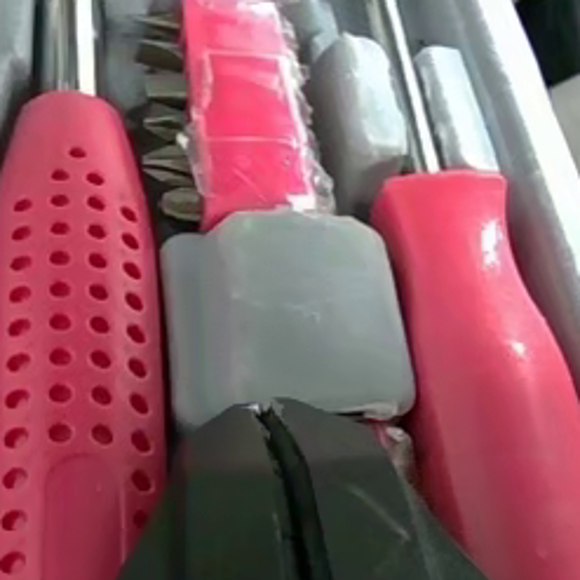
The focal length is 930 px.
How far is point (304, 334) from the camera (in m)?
0.108
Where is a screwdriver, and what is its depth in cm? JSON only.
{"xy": [513, 477], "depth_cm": 9.9}
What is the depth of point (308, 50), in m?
0.148
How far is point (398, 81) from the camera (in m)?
0.145
